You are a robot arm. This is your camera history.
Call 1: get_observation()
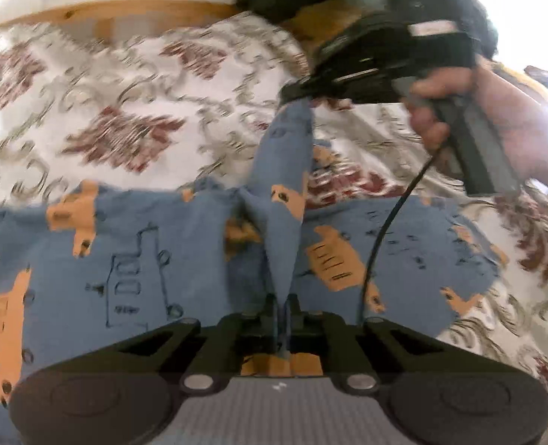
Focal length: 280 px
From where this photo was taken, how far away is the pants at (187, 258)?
The pants at (187, 258) sit 18.6 cm from the camera.
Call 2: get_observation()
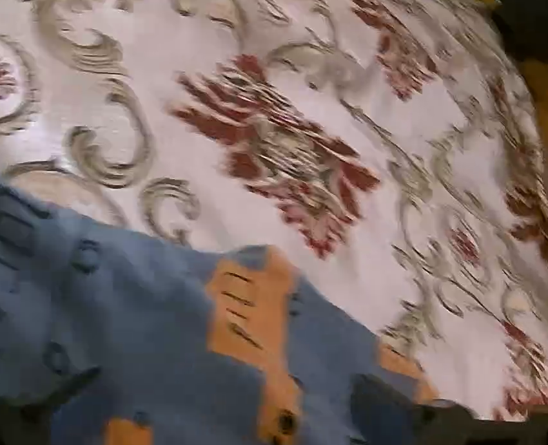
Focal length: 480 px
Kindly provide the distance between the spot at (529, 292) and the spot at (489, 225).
distance from the spot at (529, 292) to the spot at (489, 225) is roughly 8.2 cm
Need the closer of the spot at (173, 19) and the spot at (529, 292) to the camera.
The nearer to the camera, of the spot at (173, 19) and the spot at (529, 292), is the spot at (173, 19).
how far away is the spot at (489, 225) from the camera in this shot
The photo places the spot at (489, 225) at a depth of 46.7 cm.
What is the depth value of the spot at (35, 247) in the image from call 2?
Relative to the camera, the spot at (35, 247) in the image from call 2 sits at a depth of 14.4 cm.
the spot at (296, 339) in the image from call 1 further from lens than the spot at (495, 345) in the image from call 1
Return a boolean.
False
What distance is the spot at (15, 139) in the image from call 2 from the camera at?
Seen from the camera, the spot at (15, 139) in the image from call 2 lies at a depth of 18.0 cm.
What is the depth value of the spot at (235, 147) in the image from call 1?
In camera coordinates, the spot at (235, 147) in the image from call 1 has a depth of 33.1 cm.
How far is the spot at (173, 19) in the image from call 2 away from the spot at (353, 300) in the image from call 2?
The distance from the spot at (173, 19) in the image from call 2 to the spot at (353, 300) in the image from call 2 is 24.7 cm.
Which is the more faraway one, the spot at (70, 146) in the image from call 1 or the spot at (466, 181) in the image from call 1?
Between the spot at (70, 146) in the image from call 1 and the spot at (466, 181) in the image from call 1, the object deeper in the scene is the spot at (70, 146) in the image from call 1.
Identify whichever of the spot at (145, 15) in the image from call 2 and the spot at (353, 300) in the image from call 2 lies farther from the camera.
Between the spot at (353, 300) in the image from call 2 and the spot at (145, 15) in the image from call 2, the one that lies farther from the camera is the spot at (145, 15) in the image from call 2.
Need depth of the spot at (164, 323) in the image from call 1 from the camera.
The distance between the camera and the spot at (164, 323) in the image from call 1 comes out to 14.7 cm.
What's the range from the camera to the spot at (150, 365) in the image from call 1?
The z-distance from the camera to the spot at (150, 365) in the image from call 1 is 6.1 cm.
